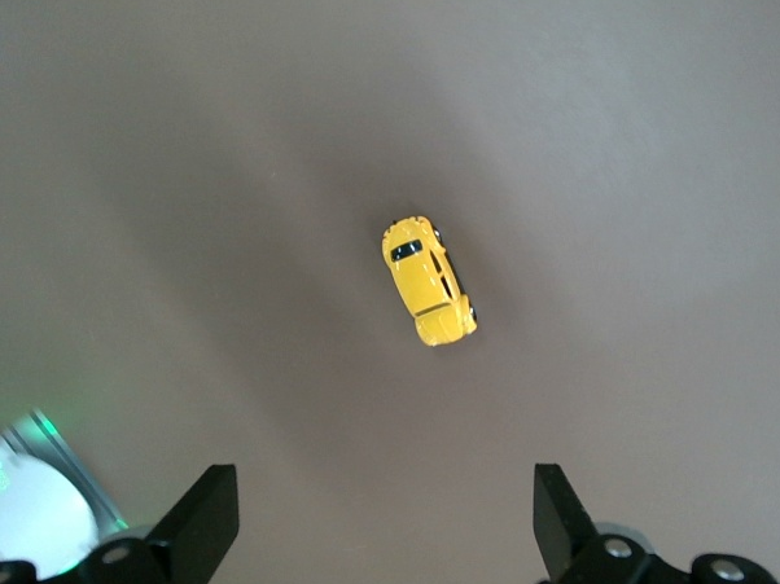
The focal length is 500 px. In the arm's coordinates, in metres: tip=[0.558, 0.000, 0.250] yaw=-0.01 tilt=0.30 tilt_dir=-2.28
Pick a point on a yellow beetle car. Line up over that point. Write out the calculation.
Yellow beetle car: at (435, 301)
Going straight down, the gripper lands at: (467, 262)
Offset right in the picture ≈ -0.020 m
Offset up in the picture ≈ -0.021 m
Picture right, in the arm's axes = (cos(yaw), sin(yaw)) = (cos(-0.01), sin(-0.01)) = (1.000, -0.010)
Picture up, in the arm's axes = (-sin(yaw), cos(yaw)) = (0.010, 1.000)
Move = offset right * picture right + offset up * picture up = -0.020 * (1.000, -0.010) + (-0.021) * (0.010, 1.000) = (-0.020, -0.021) m
New position = tip + move = (0.558, 0.000) + (-0.020, -0.021) = (0.538, -0.021) m
Distance to move = sqrt((-0.020)^2 + (-0.021)^2) = 0.029 m
Lined up to begin with (within 0.02 m)? 0.029 >= 0.02, so no
